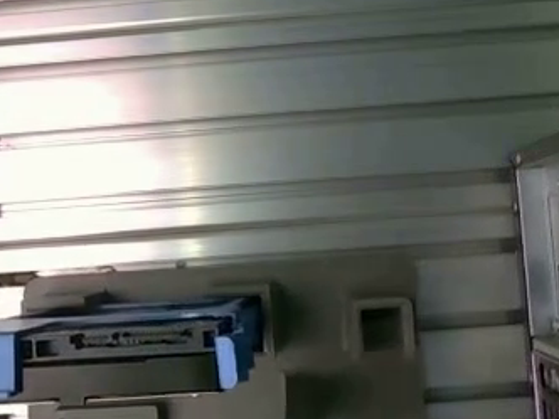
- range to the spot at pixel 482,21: 378 mm
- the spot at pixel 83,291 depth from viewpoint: 365 mm
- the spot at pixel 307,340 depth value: 367 mm
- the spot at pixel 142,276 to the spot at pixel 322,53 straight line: 162 mm
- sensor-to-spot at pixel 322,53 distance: 379 mm
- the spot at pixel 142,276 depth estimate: 372 mm
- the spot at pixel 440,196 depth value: 374 mm
